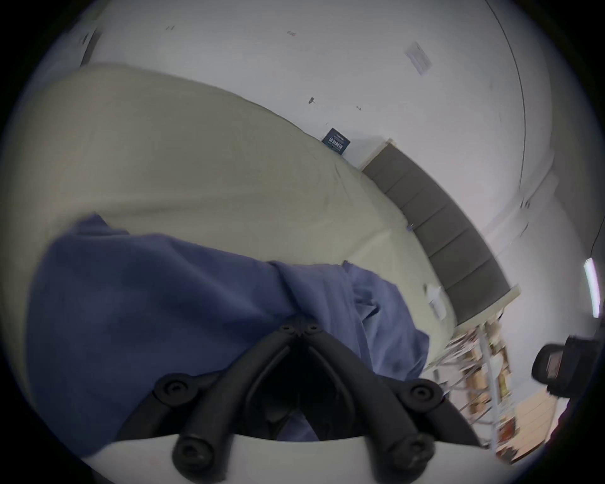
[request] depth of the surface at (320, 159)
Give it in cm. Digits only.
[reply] 58.5
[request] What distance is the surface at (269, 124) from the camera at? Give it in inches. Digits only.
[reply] 20.1
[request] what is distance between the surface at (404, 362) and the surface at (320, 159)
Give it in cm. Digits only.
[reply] 61.3
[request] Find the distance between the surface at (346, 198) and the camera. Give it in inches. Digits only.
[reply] 18.3
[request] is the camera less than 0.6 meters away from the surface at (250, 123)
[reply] yes
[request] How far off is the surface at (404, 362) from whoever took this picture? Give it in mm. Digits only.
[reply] 148
